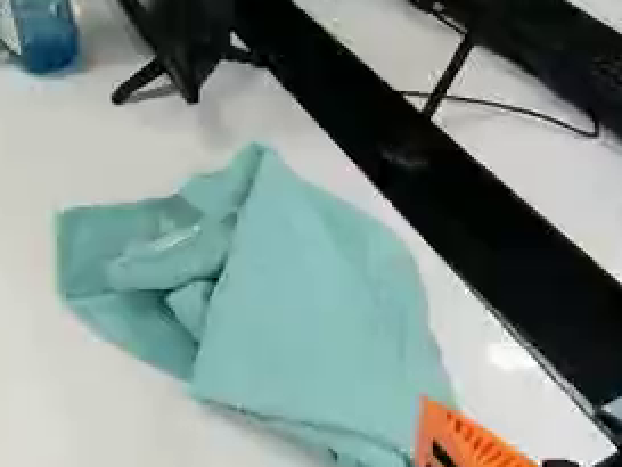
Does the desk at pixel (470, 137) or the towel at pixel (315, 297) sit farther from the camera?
the desk

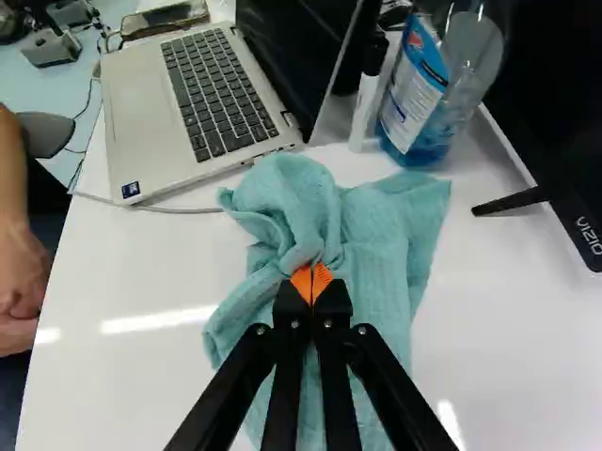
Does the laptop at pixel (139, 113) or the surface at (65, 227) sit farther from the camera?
the laptop at pixel (139, 113)

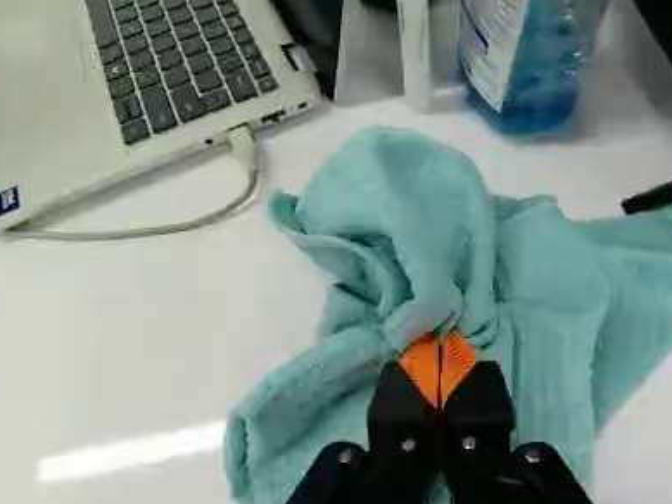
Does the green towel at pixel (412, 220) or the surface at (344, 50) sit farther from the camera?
the surface at (344, 50)

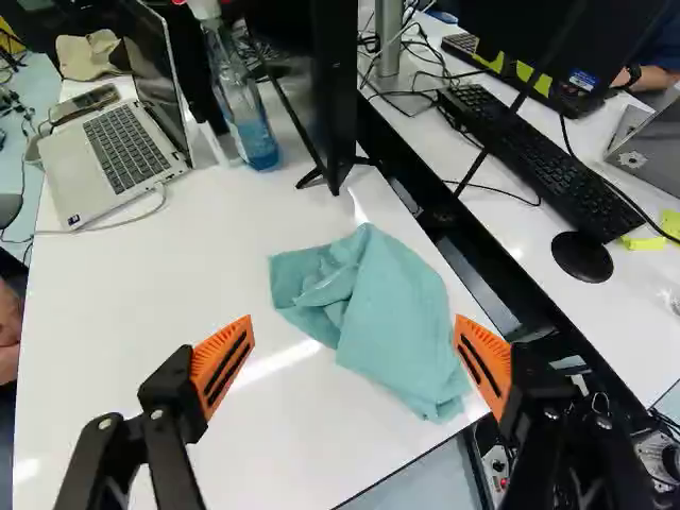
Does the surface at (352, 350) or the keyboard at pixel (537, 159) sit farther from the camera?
the keyboard at pixel (537, 159)

